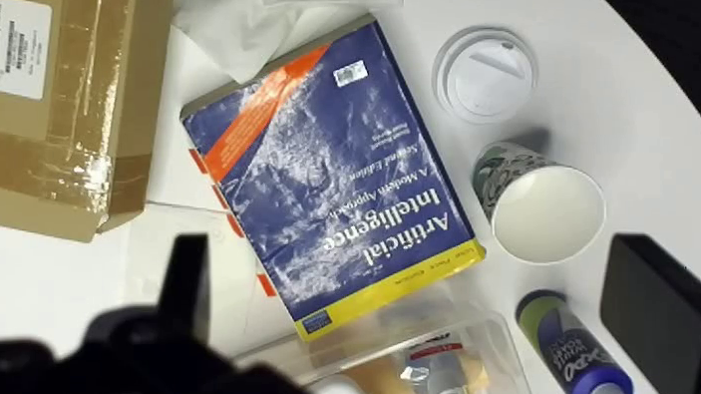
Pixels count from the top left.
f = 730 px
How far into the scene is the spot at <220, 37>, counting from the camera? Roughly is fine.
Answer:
60 cm or so.
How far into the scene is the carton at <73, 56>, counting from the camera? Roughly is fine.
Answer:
55 cm or so.
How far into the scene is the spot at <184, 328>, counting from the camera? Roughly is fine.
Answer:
12 cm or so.
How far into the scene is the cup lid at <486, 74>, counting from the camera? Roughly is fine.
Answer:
65 cm or so.
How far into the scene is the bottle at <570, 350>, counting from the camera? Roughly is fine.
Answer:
65 cm or so.
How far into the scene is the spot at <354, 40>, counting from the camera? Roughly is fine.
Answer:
60 cm or so.
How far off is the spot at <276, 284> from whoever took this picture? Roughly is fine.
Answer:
About 66 cm.
